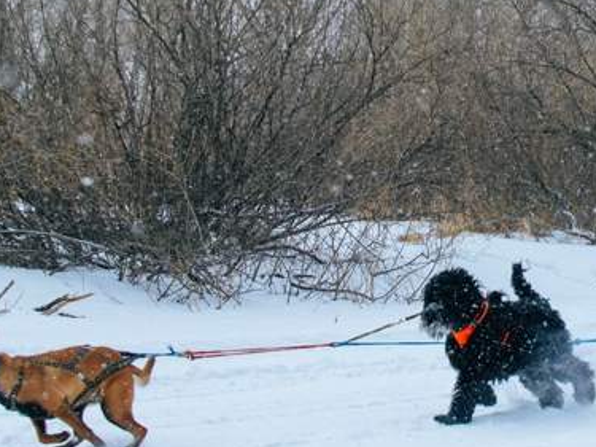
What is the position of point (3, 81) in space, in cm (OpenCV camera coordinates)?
(-318, -154, 1124)

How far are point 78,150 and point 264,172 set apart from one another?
2.05m

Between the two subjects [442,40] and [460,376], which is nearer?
[460,376]

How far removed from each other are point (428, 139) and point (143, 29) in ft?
11.9

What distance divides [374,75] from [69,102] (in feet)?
11.3

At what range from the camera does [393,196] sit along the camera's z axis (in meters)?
11.8

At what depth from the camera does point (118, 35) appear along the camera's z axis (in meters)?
11.5

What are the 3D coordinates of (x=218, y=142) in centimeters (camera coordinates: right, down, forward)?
(-88, -92, 1132)

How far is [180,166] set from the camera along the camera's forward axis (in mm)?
10895

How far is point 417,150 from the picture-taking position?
39.6 feet

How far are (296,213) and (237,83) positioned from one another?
64.9 inches

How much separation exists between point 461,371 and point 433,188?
21.6ft

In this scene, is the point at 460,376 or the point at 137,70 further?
the point at 137,70

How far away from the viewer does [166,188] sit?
11.1 meters

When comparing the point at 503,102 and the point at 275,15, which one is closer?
the point at 275,15

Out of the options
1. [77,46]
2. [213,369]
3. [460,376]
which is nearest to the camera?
[460,376]

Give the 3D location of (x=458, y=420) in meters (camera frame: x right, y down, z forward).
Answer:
(0.96, 1.18, 5.80)

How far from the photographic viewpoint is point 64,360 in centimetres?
549

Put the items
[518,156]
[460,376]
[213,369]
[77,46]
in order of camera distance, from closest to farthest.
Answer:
1. [460,376]
2. [213,369]
3. [77,46]
4. [518,156]

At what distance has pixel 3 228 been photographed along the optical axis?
444 inches

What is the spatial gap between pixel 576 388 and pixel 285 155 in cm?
609

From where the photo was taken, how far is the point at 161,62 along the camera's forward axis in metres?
11.1

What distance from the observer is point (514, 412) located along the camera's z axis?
612 centimetres
